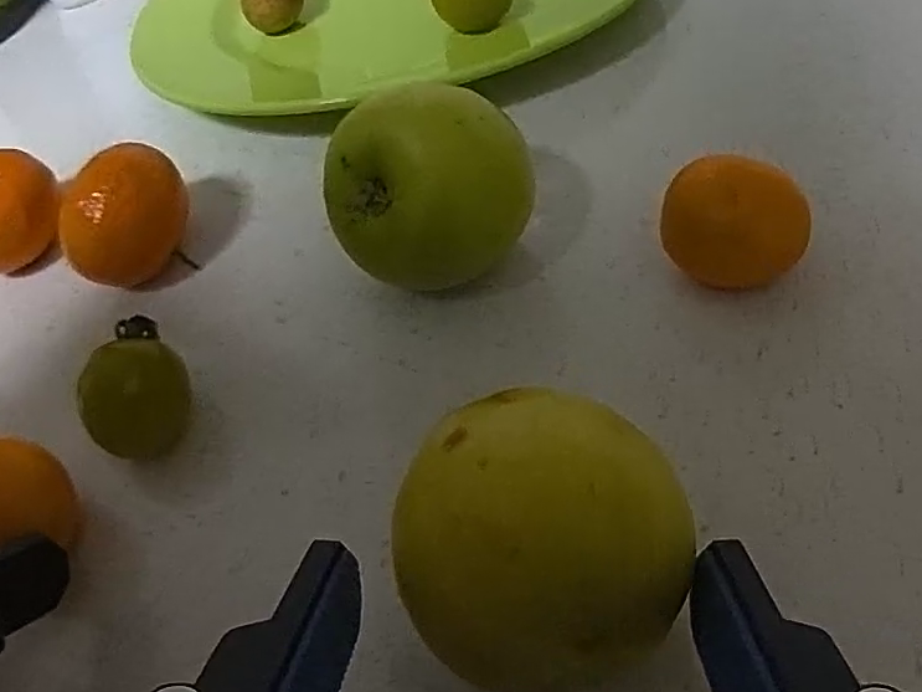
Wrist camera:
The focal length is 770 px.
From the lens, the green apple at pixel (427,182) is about 6.3 in away.
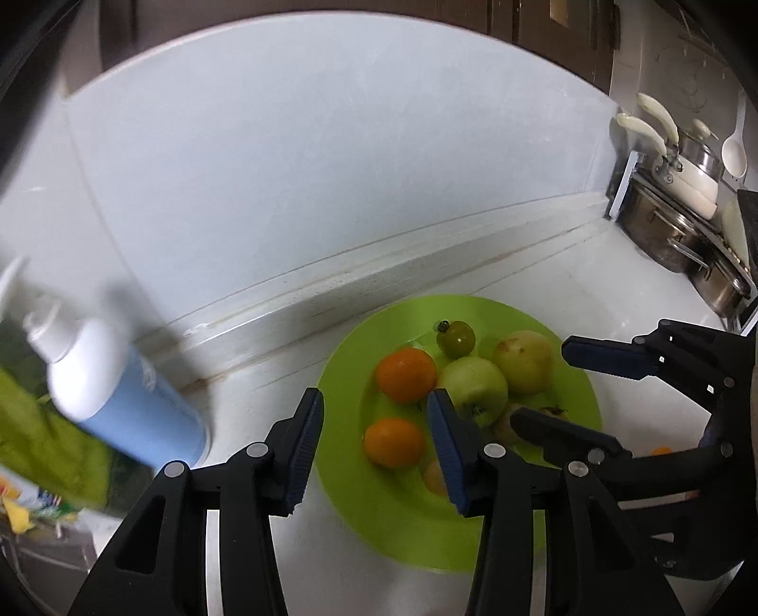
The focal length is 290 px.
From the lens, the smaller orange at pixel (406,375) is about 7.2 in away.
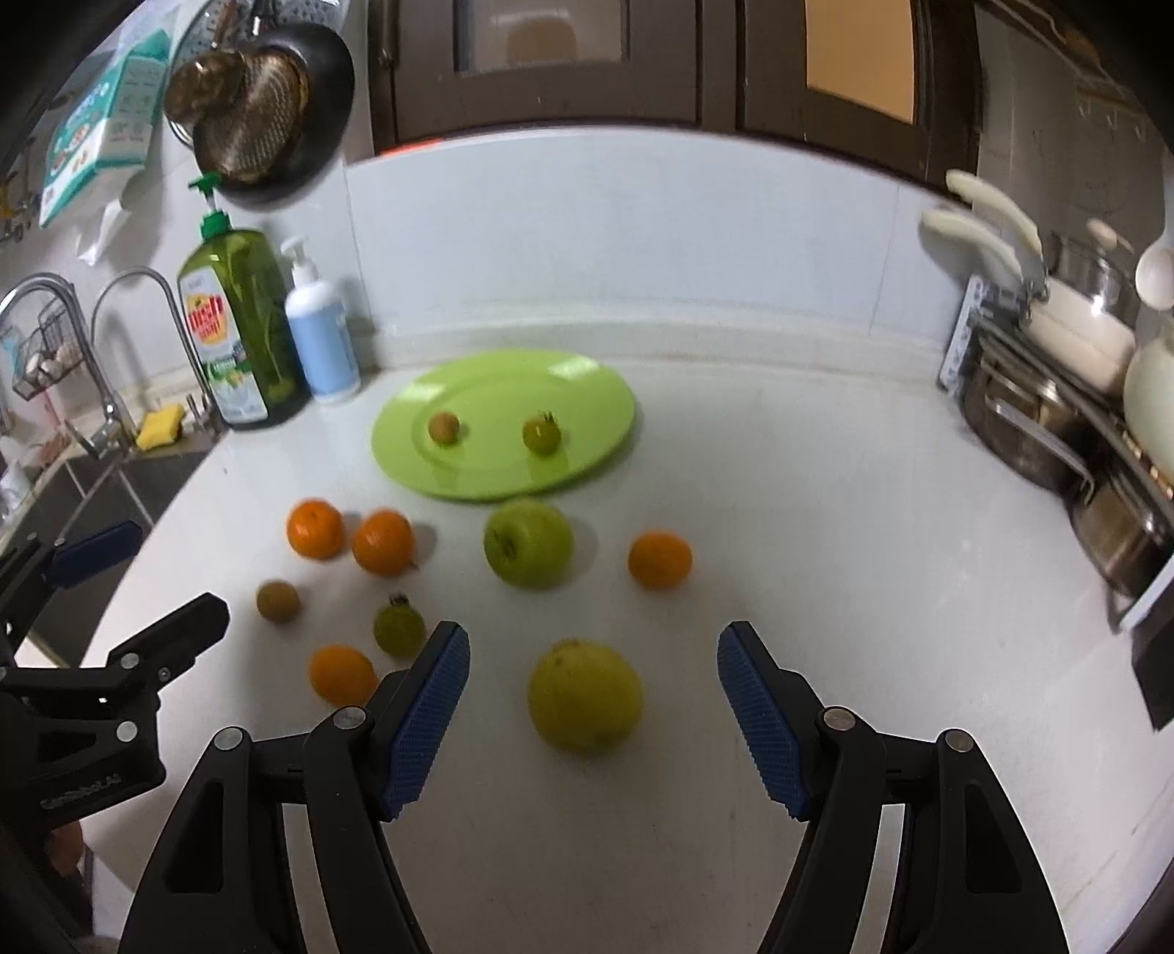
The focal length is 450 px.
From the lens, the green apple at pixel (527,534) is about 9.1 in away.
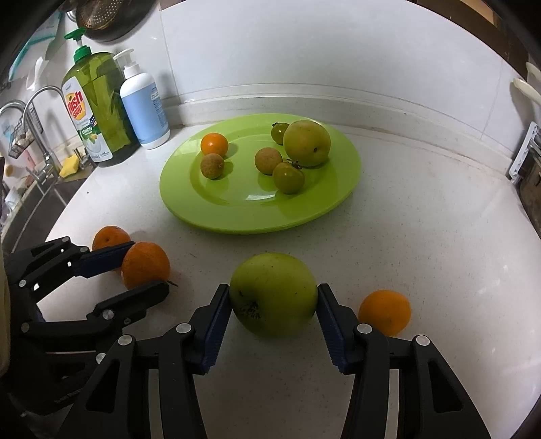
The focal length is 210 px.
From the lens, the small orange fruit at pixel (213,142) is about 8.5 in away.
